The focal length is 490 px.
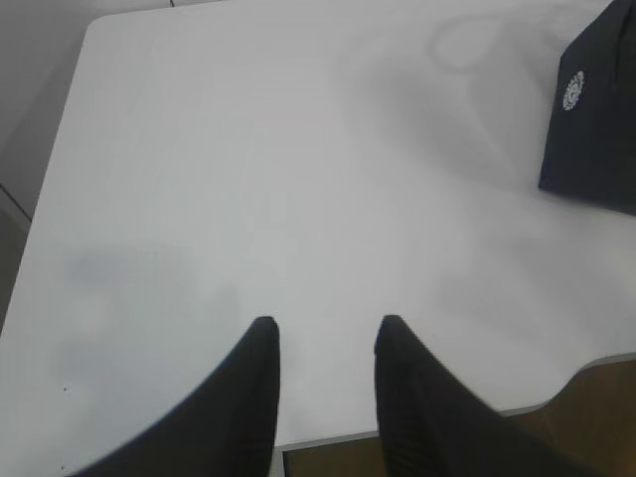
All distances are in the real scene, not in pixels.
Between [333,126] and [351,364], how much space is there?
9.84 inches

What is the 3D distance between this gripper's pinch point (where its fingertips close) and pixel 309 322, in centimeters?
25.9

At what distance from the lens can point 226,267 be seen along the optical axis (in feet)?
1.339

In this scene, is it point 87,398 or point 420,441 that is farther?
point 87,398

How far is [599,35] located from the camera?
41.1 centimetres

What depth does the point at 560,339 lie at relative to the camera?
35.8cm

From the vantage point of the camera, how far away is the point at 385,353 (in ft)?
0.333

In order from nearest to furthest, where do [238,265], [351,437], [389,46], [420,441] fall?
1. [420,441]
2. [351,437]
3. [238,265]
4. [389,46]

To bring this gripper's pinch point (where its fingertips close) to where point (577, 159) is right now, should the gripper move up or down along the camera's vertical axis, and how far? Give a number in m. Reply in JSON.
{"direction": "up", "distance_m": 0.083}

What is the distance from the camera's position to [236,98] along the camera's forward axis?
0.536 meters

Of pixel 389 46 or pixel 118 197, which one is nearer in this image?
pixel 118 197

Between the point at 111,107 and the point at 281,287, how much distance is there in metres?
0.299

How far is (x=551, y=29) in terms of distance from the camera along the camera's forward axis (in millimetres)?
577

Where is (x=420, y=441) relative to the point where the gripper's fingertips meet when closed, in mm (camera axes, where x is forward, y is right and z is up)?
(-46, 13, -2)

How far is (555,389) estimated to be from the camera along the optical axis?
0.337 meters

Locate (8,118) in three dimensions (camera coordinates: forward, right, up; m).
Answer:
(0.706, -0.443, 0.147)

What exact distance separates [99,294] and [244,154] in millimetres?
185

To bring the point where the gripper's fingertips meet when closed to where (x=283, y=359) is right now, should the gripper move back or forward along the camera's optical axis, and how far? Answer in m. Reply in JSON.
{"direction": "forward", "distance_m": 0.238}

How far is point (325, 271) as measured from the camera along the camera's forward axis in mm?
402

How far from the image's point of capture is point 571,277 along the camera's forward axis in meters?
0.388

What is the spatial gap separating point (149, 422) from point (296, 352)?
0.110 meters

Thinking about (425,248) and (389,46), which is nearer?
(425,248)

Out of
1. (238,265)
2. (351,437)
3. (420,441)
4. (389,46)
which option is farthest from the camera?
(389,46)

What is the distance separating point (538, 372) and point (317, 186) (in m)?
0.236

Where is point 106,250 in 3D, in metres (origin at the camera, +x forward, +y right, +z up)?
(0.424, -0.182, -0.025)

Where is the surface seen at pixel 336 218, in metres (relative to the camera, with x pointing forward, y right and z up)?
(0.434, 0.016, 0.003)

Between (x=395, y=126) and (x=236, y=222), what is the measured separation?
7.50 inches
